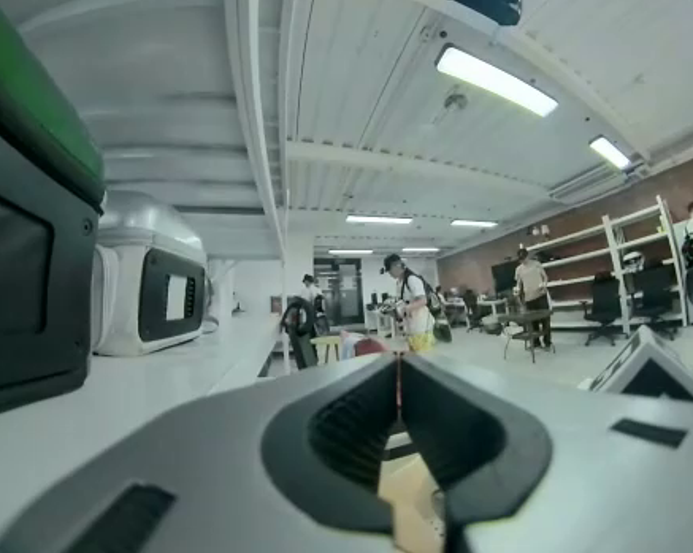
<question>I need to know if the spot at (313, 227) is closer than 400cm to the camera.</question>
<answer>no</answer>
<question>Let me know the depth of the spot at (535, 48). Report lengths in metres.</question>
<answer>around 0.842m</answer>
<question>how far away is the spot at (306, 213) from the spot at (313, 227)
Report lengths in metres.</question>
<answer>around 0.539m</answer>
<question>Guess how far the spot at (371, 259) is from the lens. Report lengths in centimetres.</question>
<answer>around 517.7cm</answer>
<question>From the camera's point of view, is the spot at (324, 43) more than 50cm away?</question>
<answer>yes</answer>
